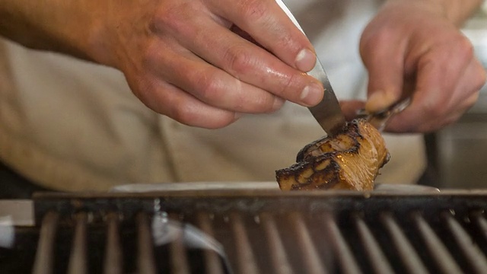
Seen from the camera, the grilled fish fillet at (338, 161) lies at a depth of 24.7 in.
